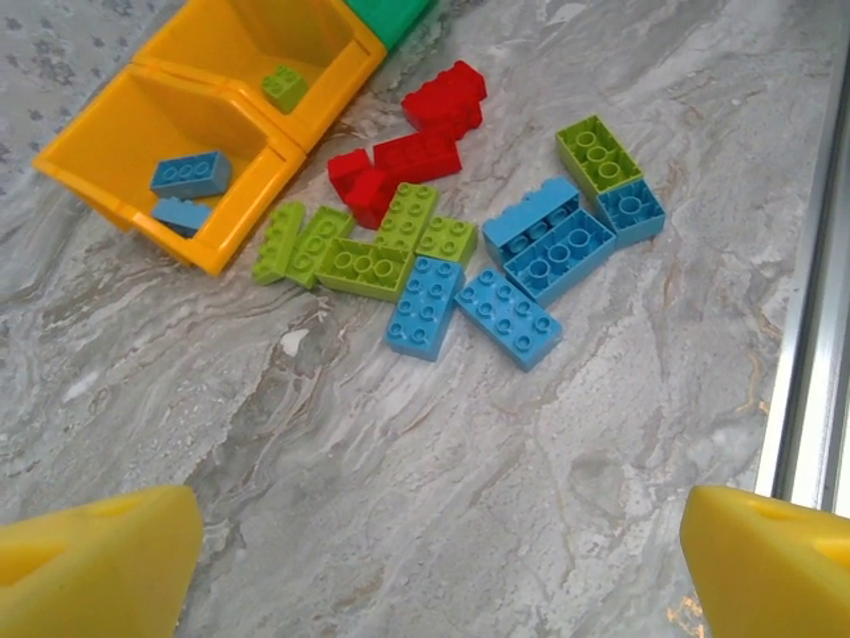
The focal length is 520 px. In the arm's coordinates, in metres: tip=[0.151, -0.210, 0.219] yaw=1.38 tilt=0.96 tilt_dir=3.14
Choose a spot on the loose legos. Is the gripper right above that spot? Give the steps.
Loose legos: at (438, 266)
Going straight down, the gripper lands at: (542, 570)
Error right in the image ~ -0.047 m
Error up in the image ~ 0.177 m
Image right, in the arm's axes = (cos(yaw), sin(yaw)) = (cos(1.38), sin(1.38)) = (0.190, 0.982)
Image up, in the arm's axes = (-sin(yaw), cos(yaw)) = (-0.982, 0.190)
Move = error right * image right + error up * image up = -0.047 * (0.190, 0.982) + 0.177 * (-0.982, 0.190) = (-0.183, -0.013) m
New position = tip + move = (0.151, -0.210) + (-0.183, -0.013) = (-0.032, -0.223) m
Length of the move = sqrt((-0.183)**2 + (-0.013)**2) = 0.183 m
Lined up (within 0.02 m)? 0.183 >= 0.02, so no
